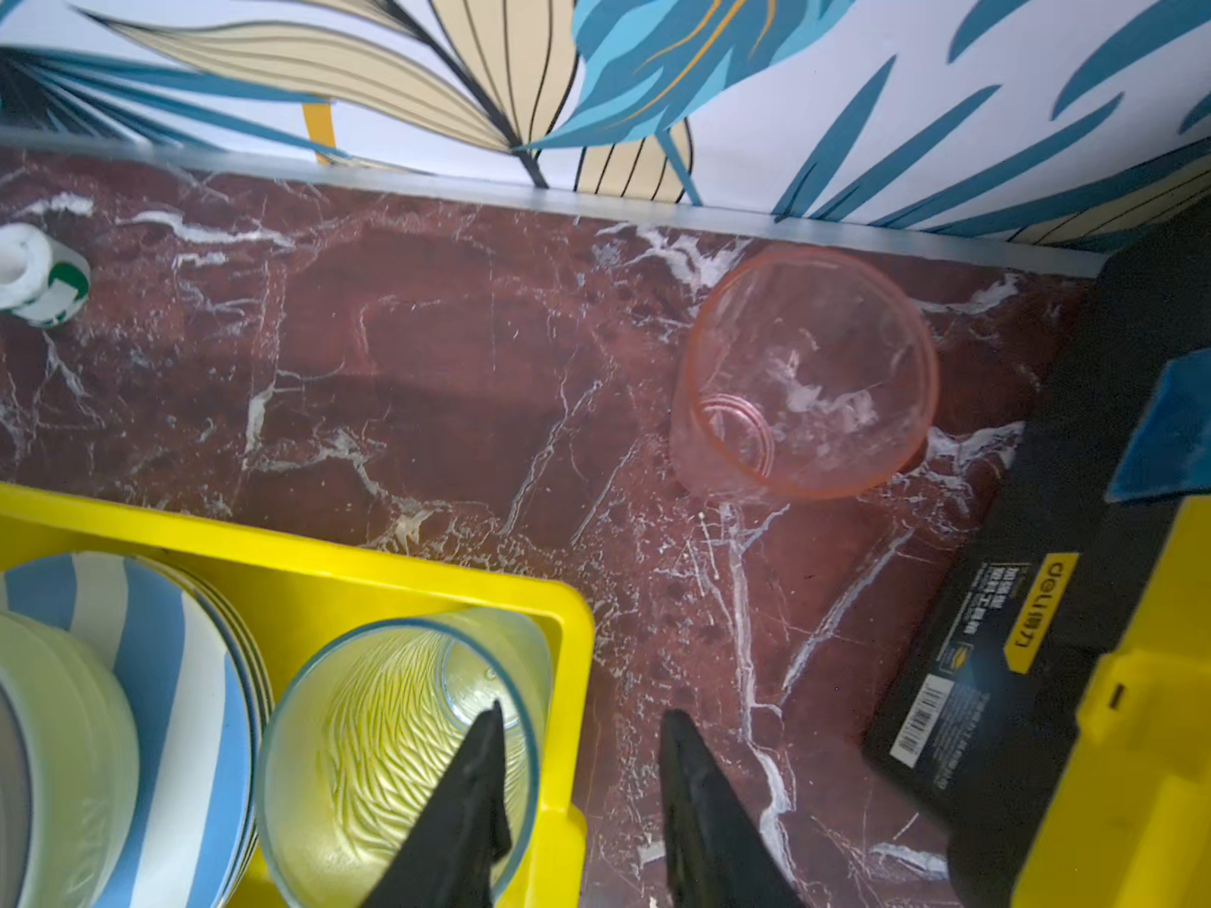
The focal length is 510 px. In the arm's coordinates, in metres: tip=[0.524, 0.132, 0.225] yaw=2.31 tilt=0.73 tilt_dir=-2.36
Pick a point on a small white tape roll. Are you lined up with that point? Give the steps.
Small white tape roll: at (25, 272)
Where the gripper would land if lowered straight down: (582, 658)
Gap right in the picture: about -0.352 m
Gap up in the picture: about 0.206 m
Picture right, in the arm's axes = (cos(yaw), sin(yaw)) = (cos(2.31), sin(2.31)) = (-0.674, 0.739)
Picture up, in the arm's axes = (-sin(yaw), cos(yaw)) = (-0.739, -0.674)
Move = gap right * picture right + gap up * picture up = -0.352 * (-0.674, 0.739) + 0.206 * (-0.739, -0.674) = (0.085, -0.399) m
Target = tip + move = (0.524, 0.132) + (0.085, -0.399) = (0.609, -0.267) m
Length of the move = sqrt(0.085^2 + (-0.399)^2) = 0.408 m
Lined up (within 0.02 m)? 0.408 >= 0.02, so no
